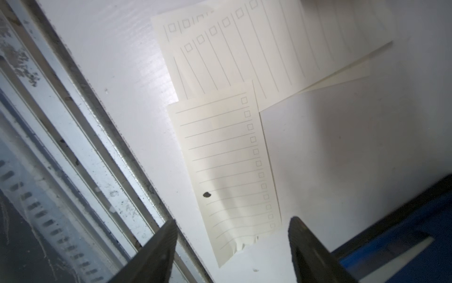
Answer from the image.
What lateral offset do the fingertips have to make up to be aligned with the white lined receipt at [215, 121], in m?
Left: 0.012 m.
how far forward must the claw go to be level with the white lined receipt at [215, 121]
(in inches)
2.3 in.
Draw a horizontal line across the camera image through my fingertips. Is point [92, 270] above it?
No.
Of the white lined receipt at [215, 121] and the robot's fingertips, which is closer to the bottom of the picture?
The robot's fingertips.
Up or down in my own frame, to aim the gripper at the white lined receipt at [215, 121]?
Up.
